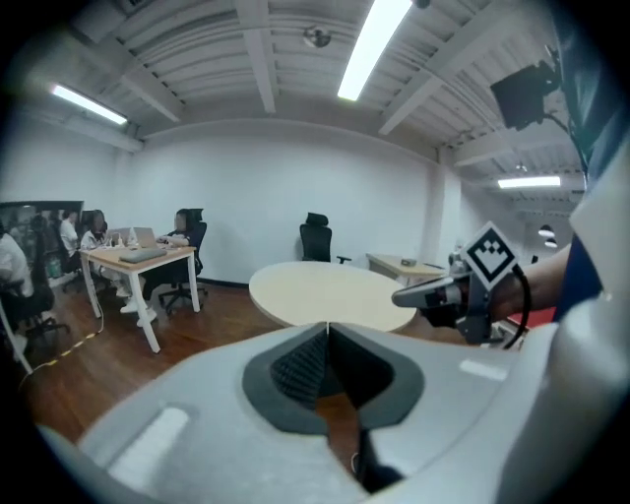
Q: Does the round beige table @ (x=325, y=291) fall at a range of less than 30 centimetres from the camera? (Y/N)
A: N
